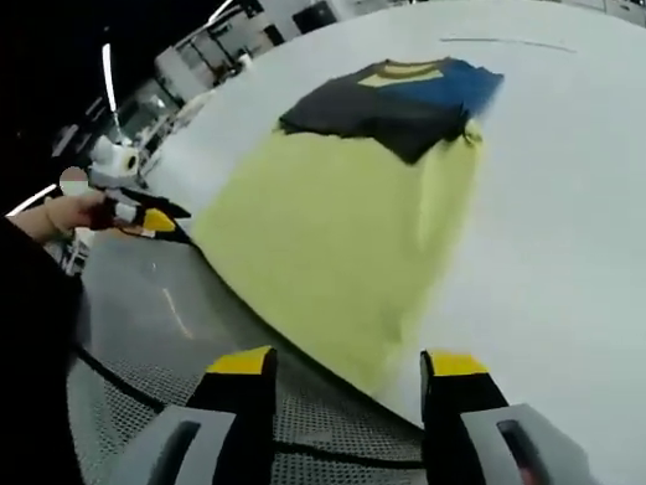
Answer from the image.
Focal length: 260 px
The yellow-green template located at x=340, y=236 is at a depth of 23.1 cm.
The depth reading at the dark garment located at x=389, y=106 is 30.0 cm.
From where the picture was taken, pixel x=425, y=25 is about 46.7 cm away.
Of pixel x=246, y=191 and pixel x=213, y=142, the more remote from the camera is pixel x=213, y=142.
